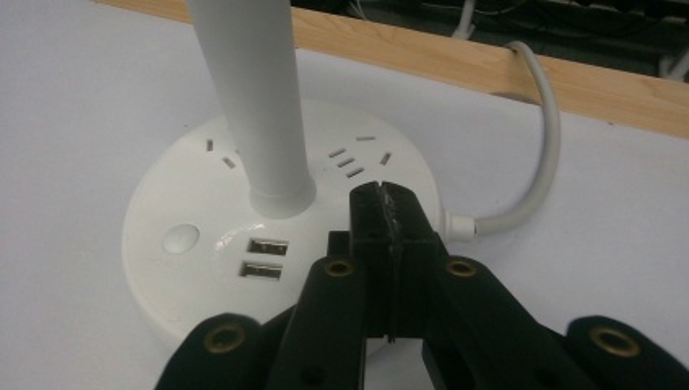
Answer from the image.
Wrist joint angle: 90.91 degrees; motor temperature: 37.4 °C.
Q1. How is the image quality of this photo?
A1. The photo is somewhat soft and grainy, but the main objects are still easy to make out.

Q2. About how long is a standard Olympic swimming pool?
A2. An Olympic swimming pool is 50 metres long.

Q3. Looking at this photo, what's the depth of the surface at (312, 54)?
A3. 24.8 cm

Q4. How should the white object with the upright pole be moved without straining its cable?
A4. Move it slowly, leaving cable slack.

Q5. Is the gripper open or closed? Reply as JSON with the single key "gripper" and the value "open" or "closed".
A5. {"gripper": "closed"}

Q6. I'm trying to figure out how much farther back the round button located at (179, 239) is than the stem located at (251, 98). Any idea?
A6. 3.2 cm

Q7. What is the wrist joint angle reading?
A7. 90.91 degrees

